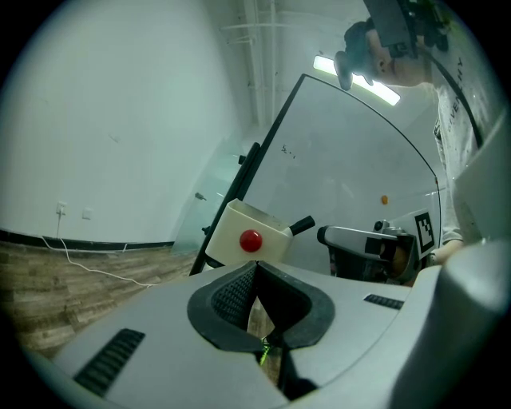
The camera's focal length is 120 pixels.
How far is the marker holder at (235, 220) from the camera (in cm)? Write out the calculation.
Real size ≈ 11.0 cm
Opposite edges: (217, 225), (282, 257)
Size in the image = √((282 - 217)² + (257 - 225)²) = 72 px
Distance from the camera = focal length × real size / size in the image = 120 × 11.0 / 72 = 18.3 cm
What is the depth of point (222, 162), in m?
2.28
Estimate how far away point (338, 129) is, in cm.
34.6
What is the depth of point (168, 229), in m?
1.65
